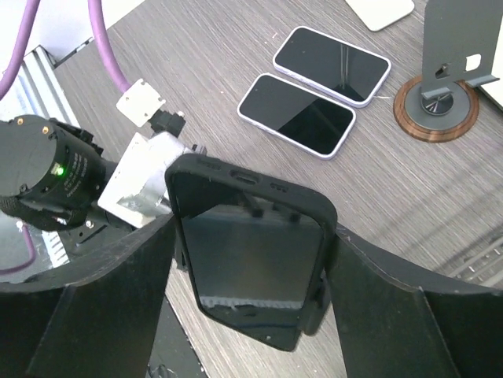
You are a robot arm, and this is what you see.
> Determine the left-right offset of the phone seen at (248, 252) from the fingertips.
right 1 mm
